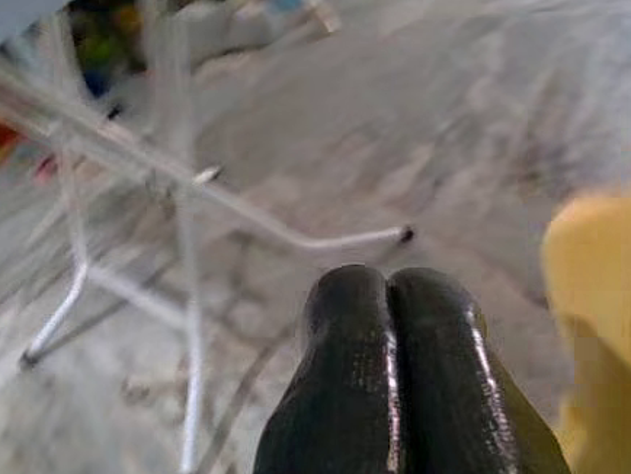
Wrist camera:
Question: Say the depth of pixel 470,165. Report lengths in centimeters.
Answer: roughly 116.9 cm

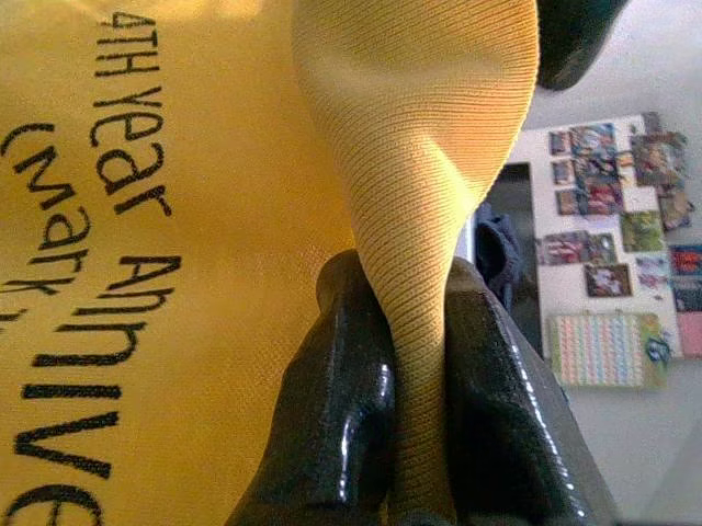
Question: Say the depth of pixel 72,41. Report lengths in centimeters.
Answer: roughly 14.3 cm

